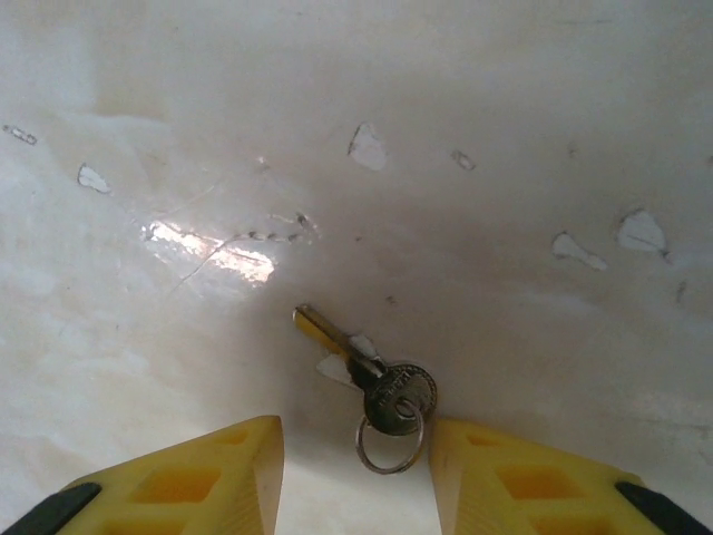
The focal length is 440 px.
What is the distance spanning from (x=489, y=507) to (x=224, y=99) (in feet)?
0.252

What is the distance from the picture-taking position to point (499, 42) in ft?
0.217

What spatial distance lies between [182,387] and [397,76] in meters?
0.078

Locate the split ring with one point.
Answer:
[389, 446]

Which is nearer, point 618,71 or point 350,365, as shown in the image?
point 618,71

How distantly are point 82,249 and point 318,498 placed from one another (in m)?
0.076

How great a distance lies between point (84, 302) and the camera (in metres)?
0.095

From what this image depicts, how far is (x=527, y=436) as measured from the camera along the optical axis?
0.287 feet

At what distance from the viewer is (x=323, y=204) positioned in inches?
3.11

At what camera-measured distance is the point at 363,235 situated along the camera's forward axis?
80 millimetres

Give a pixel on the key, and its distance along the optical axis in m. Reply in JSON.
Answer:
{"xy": [359, 368], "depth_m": 0.087}

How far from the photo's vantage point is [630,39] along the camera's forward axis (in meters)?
0.063

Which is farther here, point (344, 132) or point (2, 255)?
point (2, 255)

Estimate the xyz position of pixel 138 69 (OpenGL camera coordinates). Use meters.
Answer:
(-0.039, 0.036, -0.077)

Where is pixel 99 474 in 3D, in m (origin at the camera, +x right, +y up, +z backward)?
(-0.040, -0.031, -0.067)

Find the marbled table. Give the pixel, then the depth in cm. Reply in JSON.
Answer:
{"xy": [334, 134], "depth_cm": 7.5}

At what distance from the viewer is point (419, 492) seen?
96mm

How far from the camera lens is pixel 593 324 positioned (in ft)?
0.255
